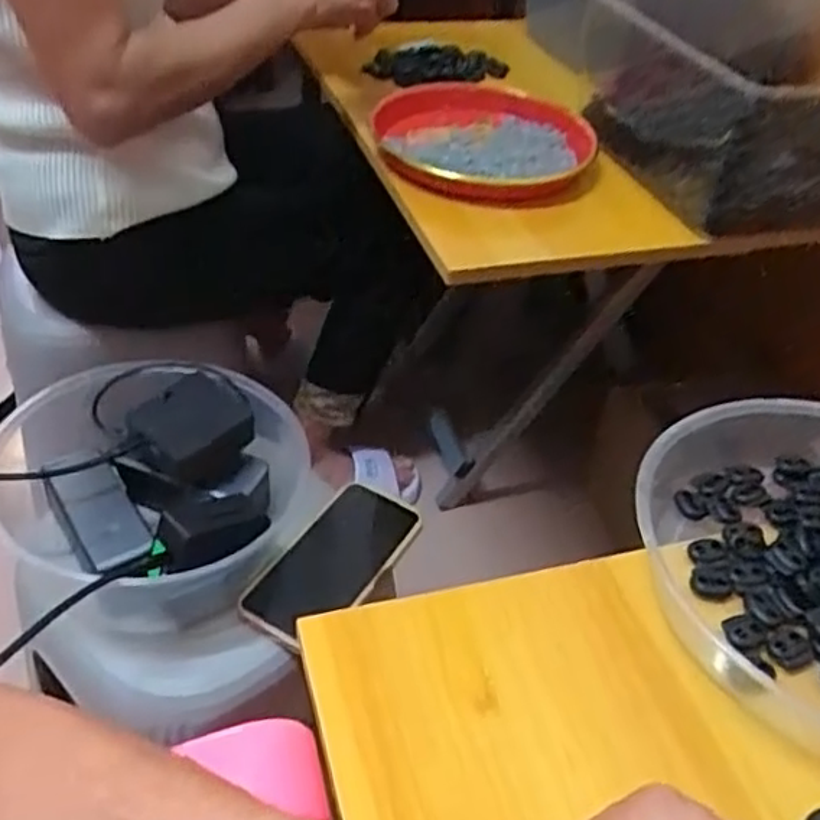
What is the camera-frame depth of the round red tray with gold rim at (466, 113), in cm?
86.0
